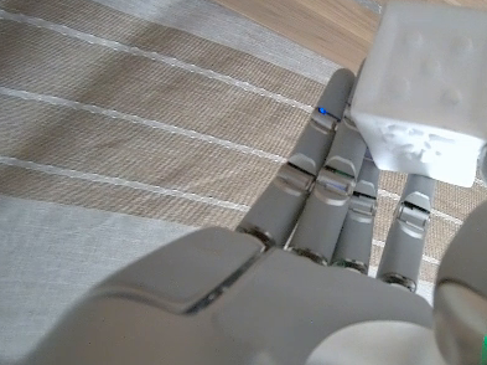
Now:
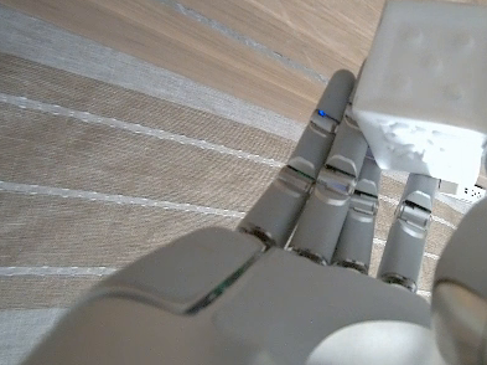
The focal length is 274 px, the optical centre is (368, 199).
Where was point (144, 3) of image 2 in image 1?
[348, 7]
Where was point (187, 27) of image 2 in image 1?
[372, 25]
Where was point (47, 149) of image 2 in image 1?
[254, 120]
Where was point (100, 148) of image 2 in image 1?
[283, 122]
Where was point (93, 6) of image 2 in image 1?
[306, 13]
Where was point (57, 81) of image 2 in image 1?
[265, 70]
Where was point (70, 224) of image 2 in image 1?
[260, 176]
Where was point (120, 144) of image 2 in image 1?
[295, 120]
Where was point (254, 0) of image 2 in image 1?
out of view
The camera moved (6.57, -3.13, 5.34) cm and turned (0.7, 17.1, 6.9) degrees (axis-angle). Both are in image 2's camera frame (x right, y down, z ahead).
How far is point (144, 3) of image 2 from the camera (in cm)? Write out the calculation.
In image 1: (348, 7)
Lens distortion: small, but non-square pixels can throw off triangulation
Depth ~ 26.4 cm
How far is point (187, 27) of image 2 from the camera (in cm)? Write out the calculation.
In image 1: (372, 25)
Lens distortion: small, but non-square pixels can throw off triangulation
Depth ~ 29.0 cm
